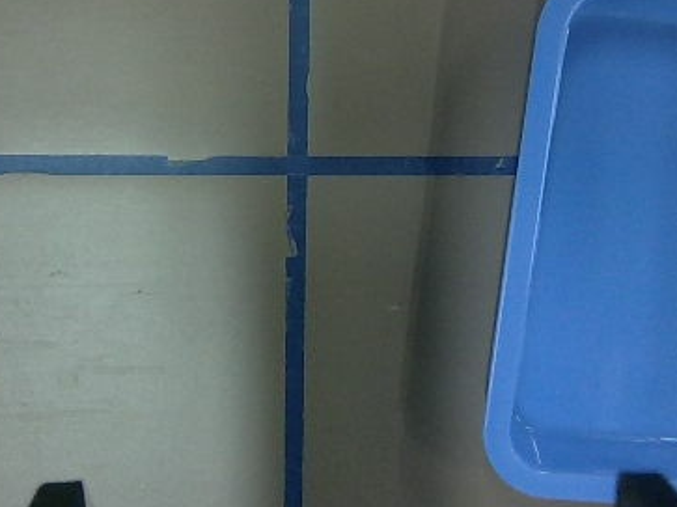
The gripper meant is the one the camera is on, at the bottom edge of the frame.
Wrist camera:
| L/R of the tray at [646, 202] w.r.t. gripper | right |
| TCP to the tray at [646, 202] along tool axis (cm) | 28.4 |
